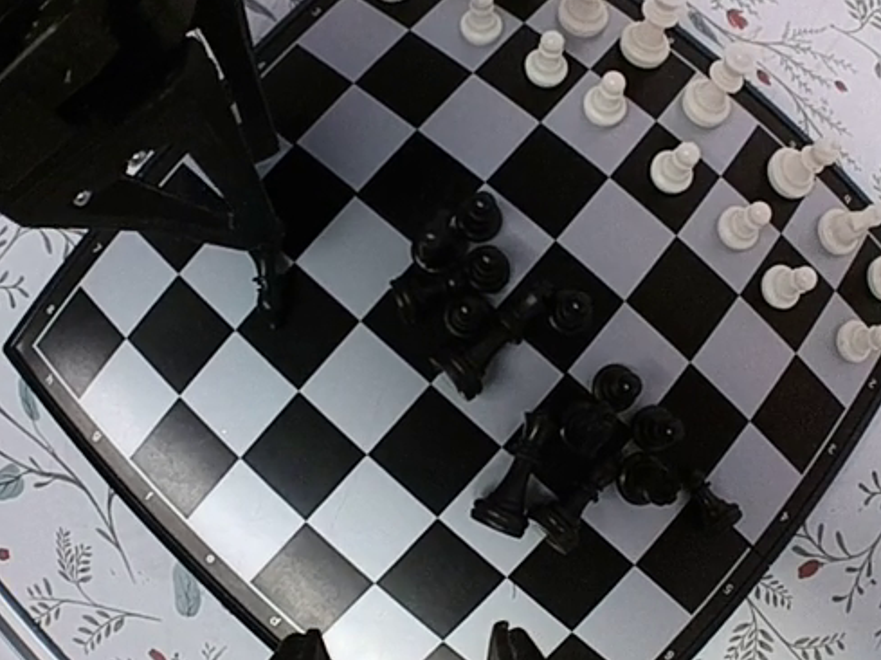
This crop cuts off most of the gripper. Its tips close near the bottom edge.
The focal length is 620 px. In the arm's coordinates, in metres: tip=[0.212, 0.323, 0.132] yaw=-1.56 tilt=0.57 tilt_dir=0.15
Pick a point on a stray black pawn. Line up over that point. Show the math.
Stray black pawn: pixel (498, 509)
Where the gripper would land: (432, 538)
Gap right in the picture ≈ 0.021 m
Gap up in the picture ≈ 0.012 m
Picture right, in the arm's axes = (cos(yaw), sin(yaw)) = (cos(-1.56), sin(-1.56)) = (0.011, -1.000)
Picture up, in the arm's axes = (-sin(yaw), cos(yaw)) = (1.000, 0.011)
Move = gap right · picture right + gap up · picture up = 0.021 · (0.011, -1.000) + 0.012 · (1.000, 0.011) = (0.012, -0.021) m
New position = tip + move = (0.212, 0.323) + (0.012, -0.021) = (0.224, 0.302) m
Distance to move = √(0.012² + (-0.021)²) = 0.024 m
Lined up already (within 0.02 m)? 0.024 ≥ 0.02, so no
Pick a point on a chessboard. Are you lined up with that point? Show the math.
Chessboard: pixel (307, 462)
Where the gripper would land: (432, 538)
Gap right in the picture ≈ -0.042 m
Gap up in the picture ≈ 0.026 m
Picture right, in the arm's axes = (cos(yaw), sin(yaw)) = (cos(-1.56), sin(-1.56)) = (0.011, -1.000)
Picture up, in the arm's axes = (-sin(yaw), cos(yaw)) = (1.000, 0.011)
Move = gap right · picture right + gap up · picture up = -0.042 · (0.011, -1.000) + 0.026 · (1.000, 0.011) = (0.026, 0.042) m
New position = tip + move = (0.212, 0.323) + (0.026, 0.042) = (0.238, 0.365) m
Distance to move = √(0.026² + 0.042²) = 0.049 m
Lined up (within 0.02 m)? 0.049 ≥ 0.02, so no
